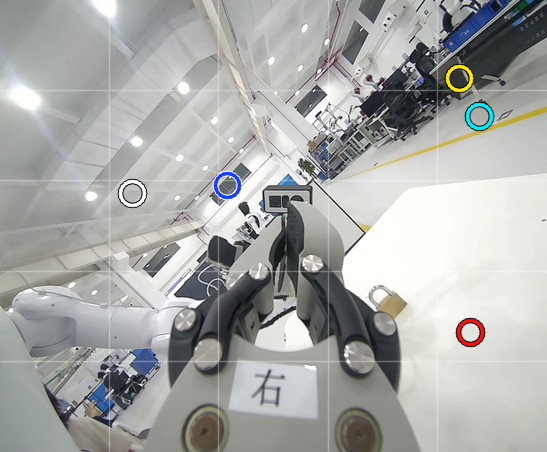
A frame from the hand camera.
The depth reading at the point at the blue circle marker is 21.8 ft.
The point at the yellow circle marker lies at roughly 9.0 ft from the camera.
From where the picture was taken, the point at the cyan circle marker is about 7.3 ft away.
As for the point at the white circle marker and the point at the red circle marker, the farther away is the point at the white circle marker.
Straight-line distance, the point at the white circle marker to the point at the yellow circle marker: 20.8 ft.
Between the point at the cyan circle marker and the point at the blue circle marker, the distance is 19.5 ft.
